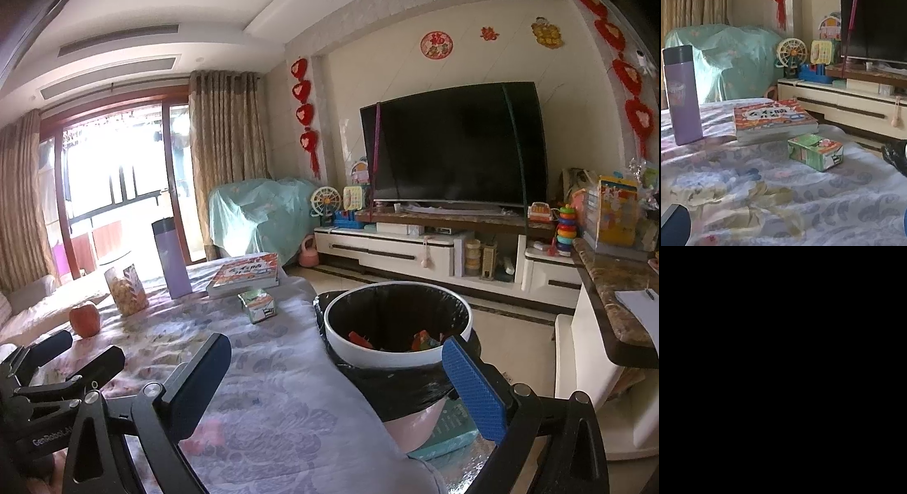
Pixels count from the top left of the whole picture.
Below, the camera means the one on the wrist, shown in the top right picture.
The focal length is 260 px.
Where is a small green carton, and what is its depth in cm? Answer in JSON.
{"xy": [815, 151], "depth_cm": 38.1}
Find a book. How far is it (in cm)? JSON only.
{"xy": [773, 118], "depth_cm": 52.8}
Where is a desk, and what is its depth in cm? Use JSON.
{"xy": [761, 245], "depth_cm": 24.4}
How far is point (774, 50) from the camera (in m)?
1.960
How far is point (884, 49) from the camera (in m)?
1.561
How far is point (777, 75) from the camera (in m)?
1.986
